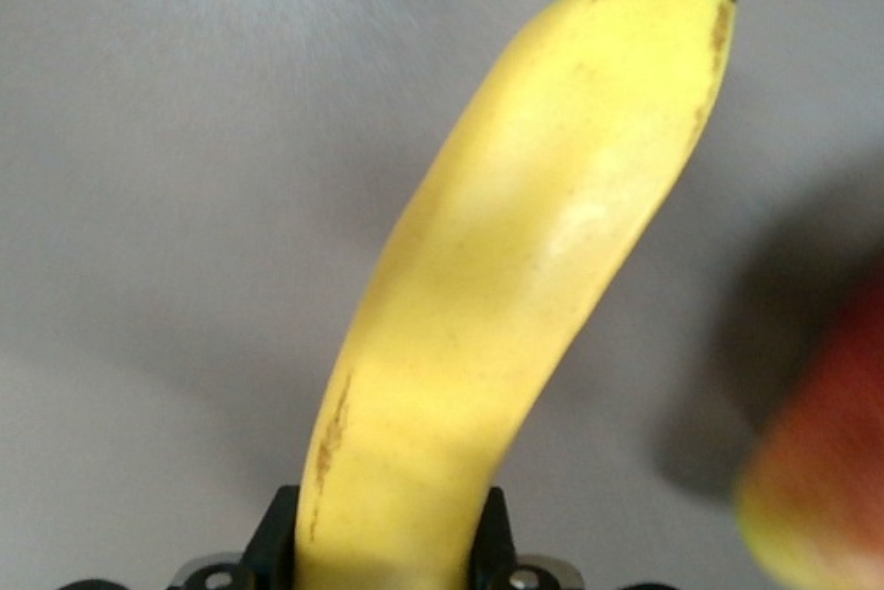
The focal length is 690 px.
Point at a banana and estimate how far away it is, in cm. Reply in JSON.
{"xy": [576, 136], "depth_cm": 9.9}
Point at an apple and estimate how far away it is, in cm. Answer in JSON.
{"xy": [861, 493], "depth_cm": 15.5}
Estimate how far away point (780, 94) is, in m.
0.18
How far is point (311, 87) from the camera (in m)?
0.19
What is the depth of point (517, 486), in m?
0.22
